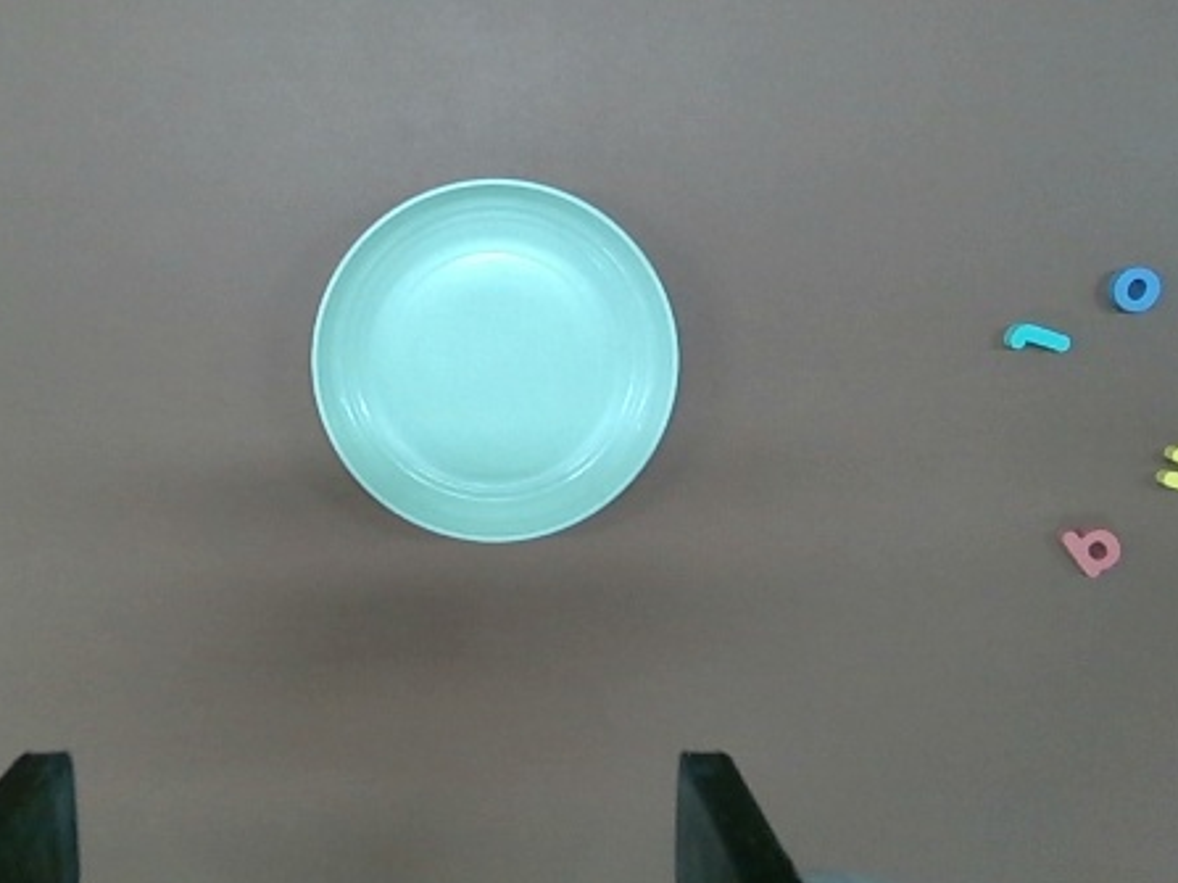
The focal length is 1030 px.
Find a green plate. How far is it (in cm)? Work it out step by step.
Location: (494, 359)
Opposite edges: (366, 231), (623, 489)
Span in pixels = √((623 - 366)² + (489 - 231)²) = 364 px
True span ≈ 19.8 cm
Depth = focal length × true span / span in pixels = 1030 × 19.8 / 364 = 56.0 cm
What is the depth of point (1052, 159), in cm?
55.3
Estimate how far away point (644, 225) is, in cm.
56.3
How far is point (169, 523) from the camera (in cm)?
59.3
